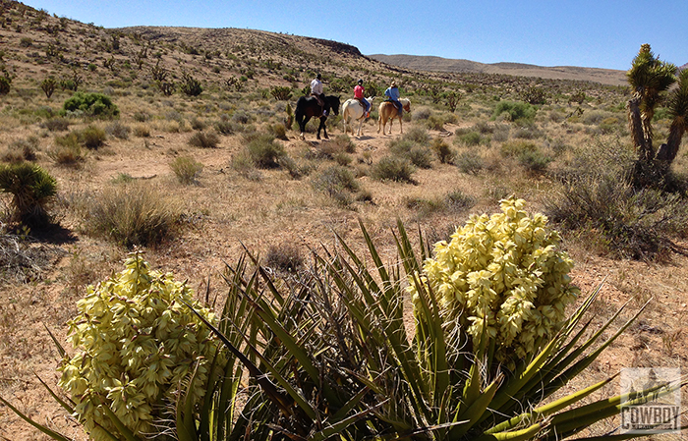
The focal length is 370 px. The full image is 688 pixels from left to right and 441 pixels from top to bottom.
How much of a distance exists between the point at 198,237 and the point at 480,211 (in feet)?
17.4

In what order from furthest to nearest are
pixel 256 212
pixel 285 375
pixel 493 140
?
pixel 493 140 → pixel 256 212 → pixel 285 375

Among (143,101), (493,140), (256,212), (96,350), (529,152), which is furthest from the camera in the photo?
(143,101)

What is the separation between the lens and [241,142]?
14.0 meters

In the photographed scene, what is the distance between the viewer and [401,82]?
173 ft

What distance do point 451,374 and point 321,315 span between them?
2.87 feet

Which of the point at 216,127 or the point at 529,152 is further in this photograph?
the point at 216,127

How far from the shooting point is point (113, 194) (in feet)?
20.7

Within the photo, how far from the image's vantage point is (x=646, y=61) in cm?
812

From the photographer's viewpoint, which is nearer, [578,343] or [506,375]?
[506,375]

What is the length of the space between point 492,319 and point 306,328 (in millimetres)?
962

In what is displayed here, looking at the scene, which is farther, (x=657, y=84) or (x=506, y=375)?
(x=657, y=84)

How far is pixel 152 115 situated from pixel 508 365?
19982 millimetres

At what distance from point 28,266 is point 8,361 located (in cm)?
187

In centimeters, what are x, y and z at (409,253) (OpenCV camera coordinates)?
(42, 22, 240)

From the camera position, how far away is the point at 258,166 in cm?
1144

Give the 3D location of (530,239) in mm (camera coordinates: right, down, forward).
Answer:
(981, 98, 1946)

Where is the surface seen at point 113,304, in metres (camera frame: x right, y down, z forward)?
(-1.03, 0.38, 1.65)

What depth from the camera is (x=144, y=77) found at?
34219 millimetres

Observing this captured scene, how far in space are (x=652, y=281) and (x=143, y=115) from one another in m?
19.4

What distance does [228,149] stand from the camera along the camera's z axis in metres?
13.4

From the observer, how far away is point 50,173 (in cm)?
895

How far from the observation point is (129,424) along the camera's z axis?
159 cm
